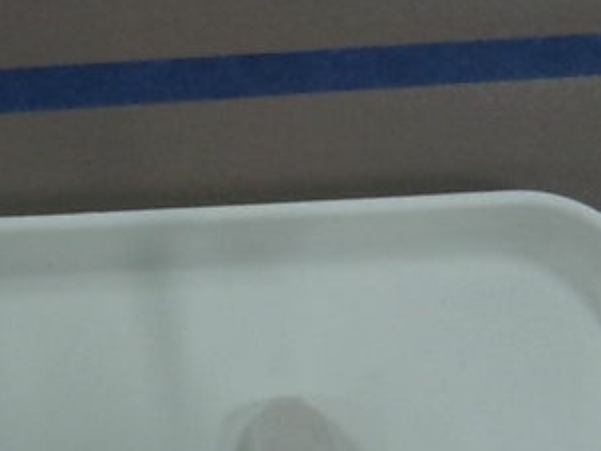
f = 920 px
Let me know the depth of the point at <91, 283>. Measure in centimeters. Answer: 19.4 cm or so.
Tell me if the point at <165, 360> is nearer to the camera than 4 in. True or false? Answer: false
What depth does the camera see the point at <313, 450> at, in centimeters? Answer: About 19.3 cm from the camera.
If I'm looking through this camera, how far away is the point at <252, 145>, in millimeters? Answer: Roughly 206 mm.
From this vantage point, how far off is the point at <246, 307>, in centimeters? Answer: Its depth is about 19.8 cm.
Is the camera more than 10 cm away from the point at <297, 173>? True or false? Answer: true
